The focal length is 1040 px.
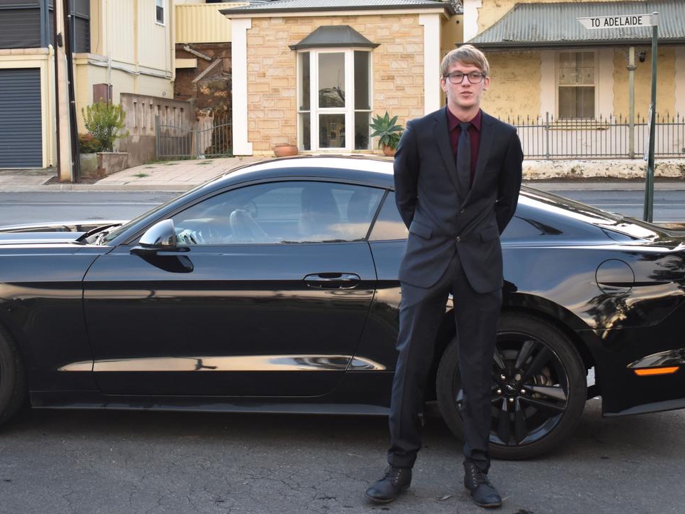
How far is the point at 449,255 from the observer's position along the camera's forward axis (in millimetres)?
4084

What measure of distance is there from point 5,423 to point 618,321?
3.01m

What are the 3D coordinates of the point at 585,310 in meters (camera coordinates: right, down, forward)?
(1.09, 0.24, 4.71)

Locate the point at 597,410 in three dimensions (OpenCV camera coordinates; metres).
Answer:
(1.40, 0.84, 5.75)

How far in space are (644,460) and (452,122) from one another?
1.92 meters

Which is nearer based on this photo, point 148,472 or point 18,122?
point 148,472

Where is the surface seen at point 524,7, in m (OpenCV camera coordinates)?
(4.76, -6.51, 27.34)

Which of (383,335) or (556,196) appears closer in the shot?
(383,335)

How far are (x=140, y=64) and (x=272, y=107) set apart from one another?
555 cm

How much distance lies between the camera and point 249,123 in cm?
2933

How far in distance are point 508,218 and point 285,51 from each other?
25550mm

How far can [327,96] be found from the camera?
2905cm

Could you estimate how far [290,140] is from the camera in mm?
29001

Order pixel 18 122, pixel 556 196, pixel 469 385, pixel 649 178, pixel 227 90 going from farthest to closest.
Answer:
pixel 227 90, pixel 18 122, pixel 649 178, pixel 556 196, pixel 469 385

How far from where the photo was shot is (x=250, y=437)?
204 inches

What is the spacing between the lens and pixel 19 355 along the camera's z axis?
500 cm

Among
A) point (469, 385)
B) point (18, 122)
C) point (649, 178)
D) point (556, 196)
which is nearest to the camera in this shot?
point (469, 385)

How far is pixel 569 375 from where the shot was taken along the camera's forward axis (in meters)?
4.71

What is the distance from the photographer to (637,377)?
472 centimetres

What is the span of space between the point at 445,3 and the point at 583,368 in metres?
25.0

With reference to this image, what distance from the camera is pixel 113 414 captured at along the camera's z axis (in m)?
5.61

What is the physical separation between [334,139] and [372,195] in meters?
24.3

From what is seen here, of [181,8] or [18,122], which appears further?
[181,8]
